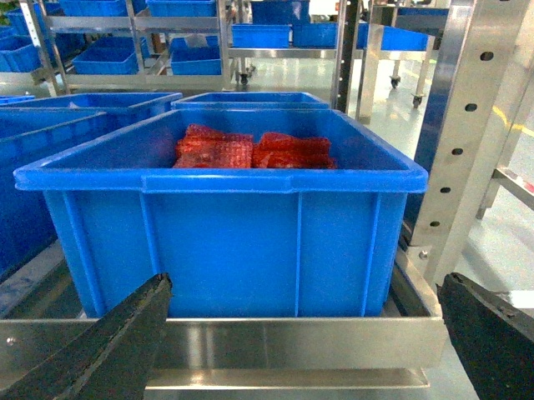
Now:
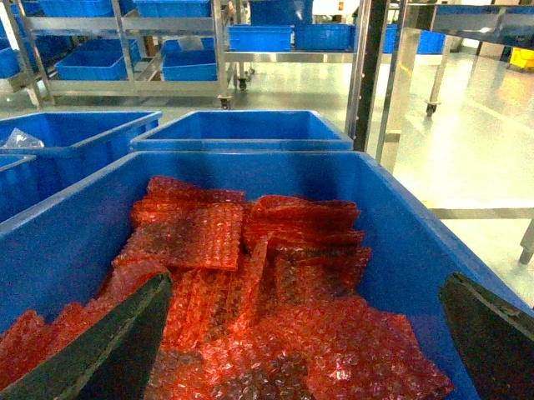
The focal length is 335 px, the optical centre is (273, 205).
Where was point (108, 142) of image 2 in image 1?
[148, 109]
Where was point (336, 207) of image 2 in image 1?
[315, 140]
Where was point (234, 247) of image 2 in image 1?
[248, 160]
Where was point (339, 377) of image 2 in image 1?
hidden
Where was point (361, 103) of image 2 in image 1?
[341, 82]
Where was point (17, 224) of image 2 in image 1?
[130, 127]
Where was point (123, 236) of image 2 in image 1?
[172, 160]
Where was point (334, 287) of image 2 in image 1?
hidden
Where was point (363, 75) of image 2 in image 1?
[342, 60]
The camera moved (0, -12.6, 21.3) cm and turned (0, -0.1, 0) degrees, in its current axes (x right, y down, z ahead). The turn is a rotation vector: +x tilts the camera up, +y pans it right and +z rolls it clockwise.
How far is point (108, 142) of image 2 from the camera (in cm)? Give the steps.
Same point in image 1: (148, 109)
Lens distortion: small
Corrected for the turn = (148, 109) rotated by (0, 0.1, 0) degrees = (149, 109)
Disparity in x = 149 - 108 = 41 px
Pixels from centre = 149 - 273 = -124 px
Depth = (focal length × move right - pixels from centre × move ahead) / disparity = (335 × 0 - (-124) × 21.3) / 41 = (0 - (-2641.2)) / 41 = 2641.2 / 41 = 64.4 cm
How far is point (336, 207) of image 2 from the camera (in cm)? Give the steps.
Same point in image 1: (315, 140)
Lens distortion: small
Corrected for the turn = (315, 140) rotated by (0, 0.1, 0) degrees = (316, 140)
Disparity in y = 140 - 207 = -67 px
Pixels from centre = 140 - 205 = -65 px
Depth = (focal length × move down - pixels from centre × move ahead) / disparity = (335 × (-12.6) - (-65) × 21.3) / (-67) = (-4221 - (-1384.5)) / (-67) = -2836.5 / (-67) = 42.3 cm
